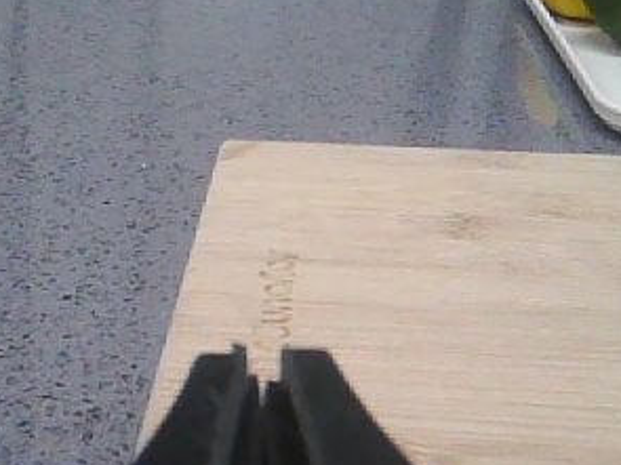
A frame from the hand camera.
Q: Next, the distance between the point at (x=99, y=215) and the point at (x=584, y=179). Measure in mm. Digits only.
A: 163
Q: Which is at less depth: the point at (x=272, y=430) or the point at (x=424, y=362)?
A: point at (x=272, y=430)
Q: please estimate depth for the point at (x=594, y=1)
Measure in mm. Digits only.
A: 516
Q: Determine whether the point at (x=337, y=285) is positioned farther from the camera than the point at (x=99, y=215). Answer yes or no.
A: No
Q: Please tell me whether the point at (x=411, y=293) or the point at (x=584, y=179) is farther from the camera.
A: point at (x=584, y=179)
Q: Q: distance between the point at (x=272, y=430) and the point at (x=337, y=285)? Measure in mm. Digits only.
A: 162
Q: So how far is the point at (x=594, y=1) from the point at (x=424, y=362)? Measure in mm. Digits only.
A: 326
